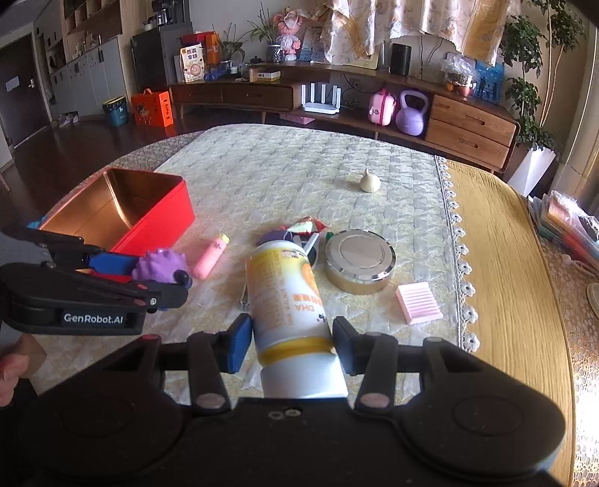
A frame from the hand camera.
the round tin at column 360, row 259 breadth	7.3 centimetres
